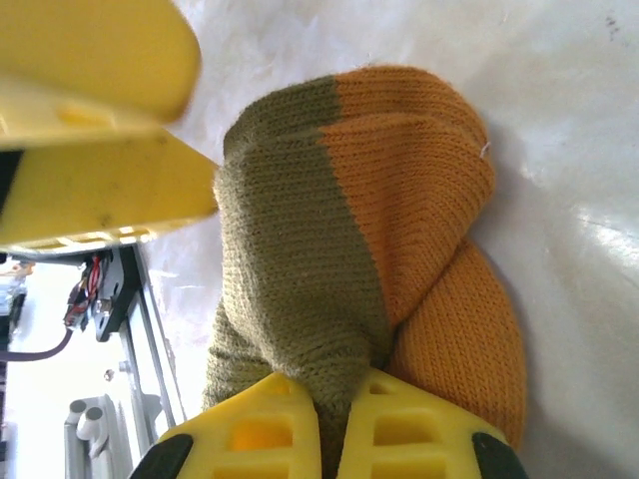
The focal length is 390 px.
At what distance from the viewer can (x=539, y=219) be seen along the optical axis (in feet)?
0.284

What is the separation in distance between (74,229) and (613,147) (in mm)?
133

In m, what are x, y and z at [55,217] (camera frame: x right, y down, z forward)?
(-0.074, -0.007, 0.109)

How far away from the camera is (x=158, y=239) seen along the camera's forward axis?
0.256 m

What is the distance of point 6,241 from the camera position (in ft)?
0.347

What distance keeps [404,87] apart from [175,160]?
0.070 metres

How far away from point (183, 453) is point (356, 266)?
4.4 cm

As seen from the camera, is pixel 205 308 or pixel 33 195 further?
pixel 205 308

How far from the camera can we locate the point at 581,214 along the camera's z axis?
8.1 centimetres

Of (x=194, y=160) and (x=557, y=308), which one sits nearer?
(x=557, y=308)

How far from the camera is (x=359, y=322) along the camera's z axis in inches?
3.20

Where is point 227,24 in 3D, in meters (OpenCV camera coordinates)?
(-0.054, -0.128, 0.226)

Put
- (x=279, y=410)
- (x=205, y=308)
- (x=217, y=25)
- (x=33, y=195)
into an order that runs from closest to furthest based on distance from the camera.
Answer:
(x=279, y=410) → (x=33, y=195) → (x=205, y=308) → (x=217, y=25)

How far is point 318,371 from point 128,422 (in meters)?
0.218

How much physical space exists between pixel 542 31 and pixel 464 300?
6.7 centimetres

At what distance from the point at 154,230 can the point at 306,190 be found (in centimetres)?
6.1

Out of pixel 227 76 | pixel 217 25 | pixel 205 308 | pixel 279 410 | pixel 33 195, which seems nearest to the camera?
pixel 279 410

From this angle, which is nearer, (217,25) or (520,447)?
(520,447)

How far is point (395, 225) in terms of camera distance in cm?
8.4

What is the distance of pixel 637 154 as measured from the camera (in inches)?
2.96

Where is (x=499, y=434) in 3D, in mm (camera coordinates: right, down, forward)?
(30, 32, 65)

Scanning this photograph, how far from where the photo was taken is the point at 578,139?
8.3 centimetres

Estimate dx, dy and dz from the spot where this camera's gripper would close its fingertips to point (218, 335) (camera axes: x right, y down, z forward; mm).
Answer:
(-26, -13, 3)

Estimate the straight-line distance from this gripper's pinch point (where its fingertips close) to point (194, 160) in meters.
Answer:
0.076

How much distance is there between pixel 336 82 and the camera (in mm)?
82

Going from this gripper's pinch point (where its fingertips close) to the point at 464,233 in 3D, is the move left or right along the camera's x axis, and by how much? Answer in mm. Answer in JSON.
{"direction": "right", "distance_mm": 32}

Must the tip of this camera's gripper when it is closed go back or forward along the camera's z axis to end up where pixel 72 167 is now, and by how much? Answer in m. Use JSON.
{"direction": "forward", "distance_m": 0.018}
